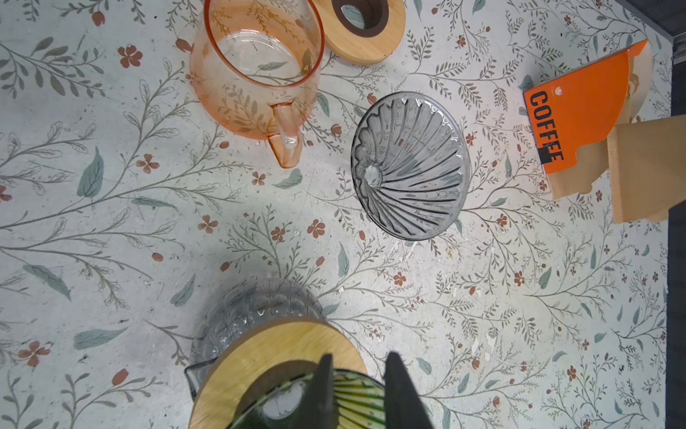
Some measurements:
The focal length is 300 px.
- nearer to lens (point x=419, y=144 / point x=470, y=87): Point x=419, y=144
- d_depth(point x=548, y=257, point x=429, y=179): 13 cm
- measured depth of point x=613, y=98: 30 cm
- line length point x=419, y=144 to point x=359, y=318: 17 cm
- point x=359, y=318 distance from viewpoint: 30 cm
